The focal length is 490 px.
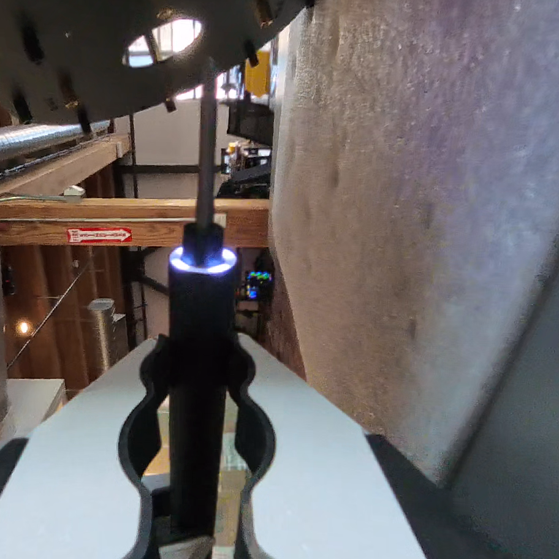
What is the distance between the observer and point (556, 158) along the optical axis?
0.08m

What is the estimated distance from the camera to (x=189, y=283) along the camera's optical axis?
11.6 centimetres

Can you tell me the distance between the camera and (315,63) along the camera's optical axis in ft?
0.83

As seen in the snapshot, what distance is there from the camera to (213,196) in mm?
120

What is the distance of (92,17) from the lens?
0.20m

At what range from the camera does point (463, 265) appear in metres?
0.10

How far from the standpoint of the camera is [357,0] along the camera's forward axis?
18.6 cm

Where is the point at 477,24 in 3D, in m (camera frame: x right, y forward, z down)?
(0.032, 0.104, -0.042)

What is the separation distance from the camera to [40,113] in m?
0.25

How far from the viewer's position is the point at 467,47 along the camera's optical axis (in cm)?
10.7
